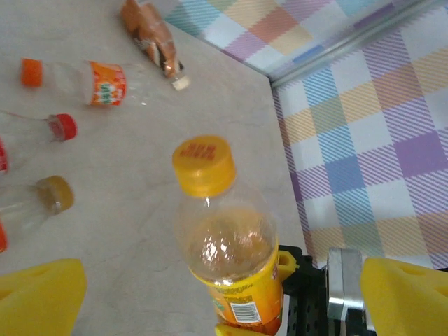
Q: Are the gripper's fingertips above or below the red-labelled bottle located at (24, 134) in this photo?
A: below
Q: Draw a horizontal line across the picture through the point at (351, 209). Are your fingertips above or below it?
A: below
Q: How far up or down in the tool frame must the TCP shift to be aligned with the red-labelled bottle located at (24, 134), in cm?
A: 2.1 cm down
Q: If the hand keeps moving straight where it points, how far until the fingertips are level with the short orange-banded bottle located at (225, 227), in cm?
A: 5.9 cm
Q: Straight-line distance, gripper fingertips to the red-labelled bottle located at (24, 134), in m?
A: 0.292 m
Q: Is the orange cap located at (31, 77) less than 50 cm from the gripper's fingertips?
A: yes
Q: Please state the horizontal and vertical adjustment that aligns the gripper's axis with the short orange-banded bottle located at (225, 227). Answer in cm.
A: 0.2 cm to the right, 2.7 cm down
